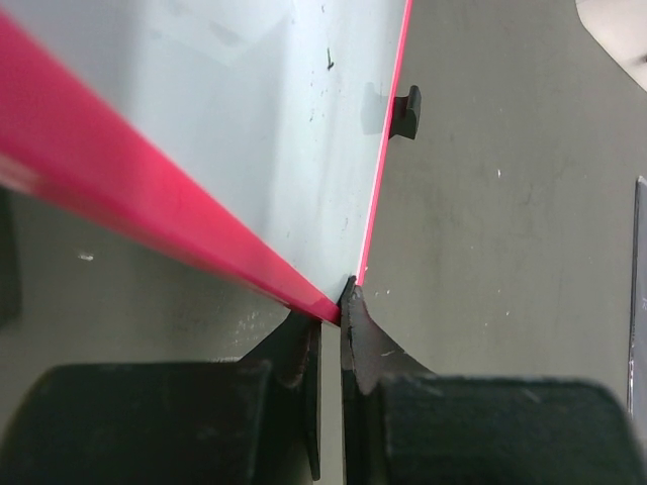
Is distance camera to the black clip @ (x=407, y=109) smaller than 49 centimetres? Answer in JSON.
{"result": true}
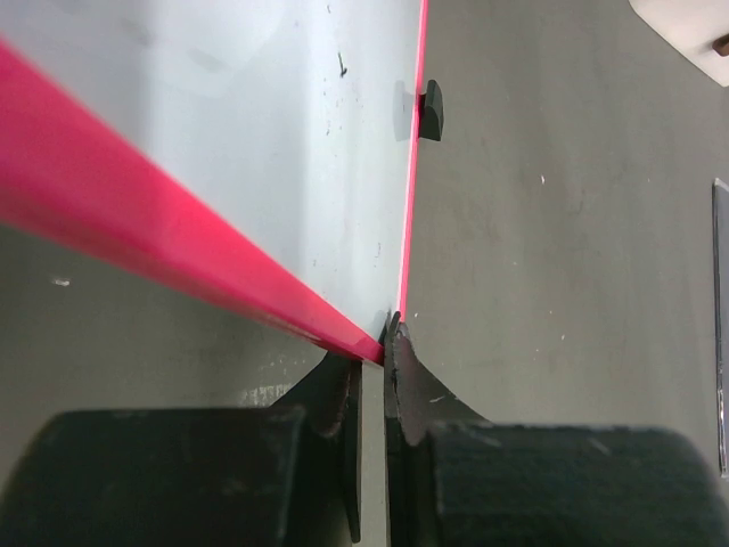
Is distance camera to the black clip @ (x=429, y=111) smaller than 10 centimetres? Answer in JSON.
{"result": false}
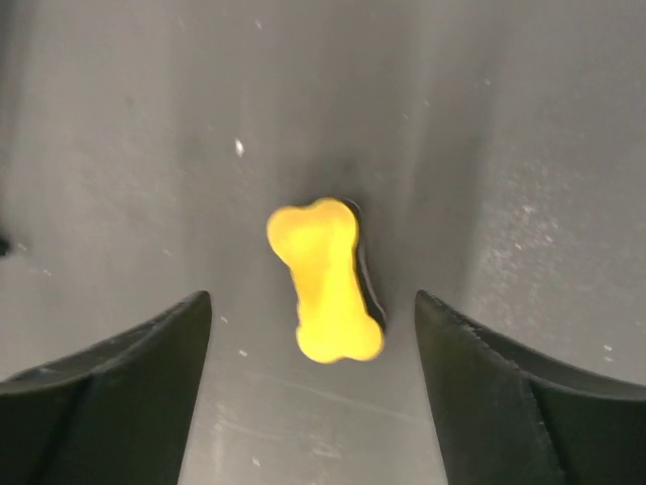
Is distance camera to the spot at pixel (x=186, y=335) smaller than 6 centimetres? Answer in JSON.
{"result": false}
